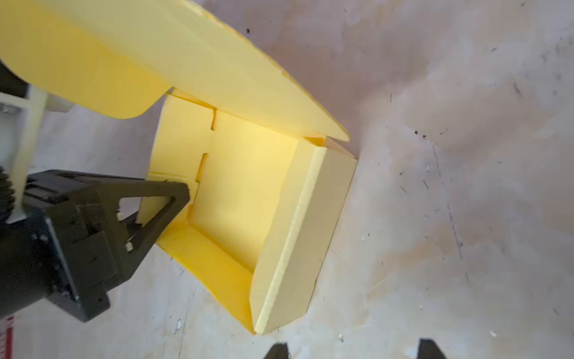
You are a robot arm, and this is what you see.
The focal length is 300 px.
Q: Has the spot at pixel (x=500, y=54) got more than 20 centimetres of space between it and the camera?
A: no
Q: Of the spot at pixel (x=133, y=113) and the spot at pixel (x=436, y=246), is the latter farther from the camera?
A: no
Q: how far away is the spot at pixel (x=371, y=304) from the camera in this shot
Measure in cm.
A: 16.4
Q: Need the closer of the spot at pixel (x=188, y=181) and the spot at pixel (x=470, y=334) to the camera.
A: spot at pixel (x=470, y=334)
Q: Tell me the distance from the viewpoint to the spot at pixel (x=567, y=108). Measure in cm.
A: 11.1
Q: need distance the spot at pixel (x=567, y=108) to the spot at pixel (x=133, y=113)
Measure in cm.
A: 24.7
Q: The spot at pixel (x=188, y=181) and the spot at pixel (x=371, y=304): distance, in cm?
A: 18.7
